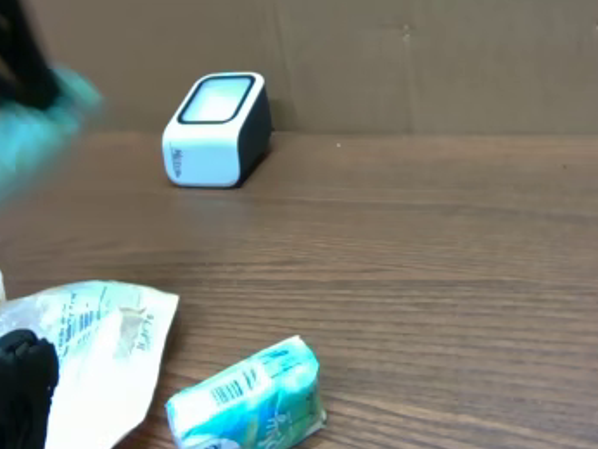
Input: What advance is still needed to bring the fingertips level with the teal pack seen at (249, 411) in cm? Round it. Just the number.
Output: 12
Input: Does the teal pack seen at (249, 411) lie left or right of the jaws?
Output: left
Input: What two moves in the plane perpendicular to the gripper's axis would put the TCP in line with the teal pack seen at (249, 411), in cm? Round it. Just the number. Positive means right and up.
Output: (-5, -15)
